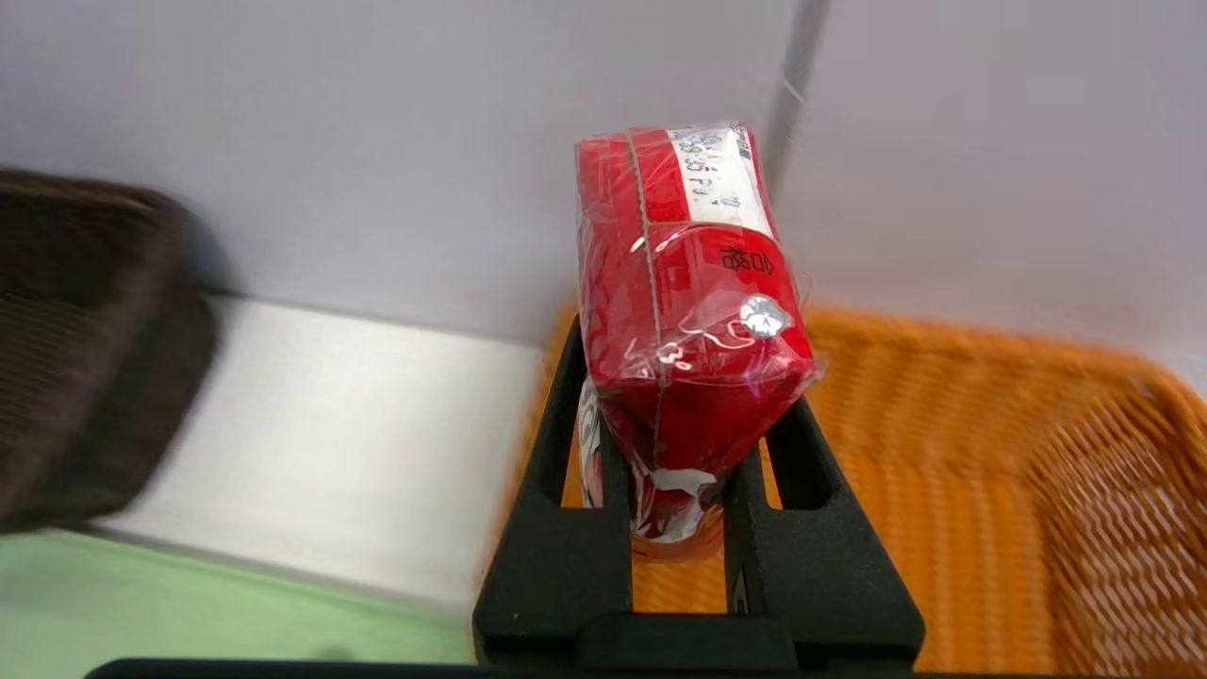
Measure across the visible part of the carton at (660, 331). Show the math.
Real size ≈ 2.6 cm
Edge pixels: (585, 352), (796, 295)
Apparent size = √((796 - 585)² + (352 - 295)²) = 219 px
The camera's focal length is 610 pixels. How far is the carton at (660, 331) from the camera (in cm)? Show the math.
Depth = focal length · real size / apparent size = 610 · 2.6 / 219 = 7.2 cm
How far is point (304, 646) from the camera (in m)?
0.308
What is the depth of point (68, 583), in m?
0.327
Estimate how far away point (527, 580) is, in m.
0.070
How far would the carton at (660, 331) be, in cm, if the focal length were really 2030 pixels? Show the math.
Depth = focal length · real size / apparent size = 2030 · 2.6 / 219 = 24.1 cm
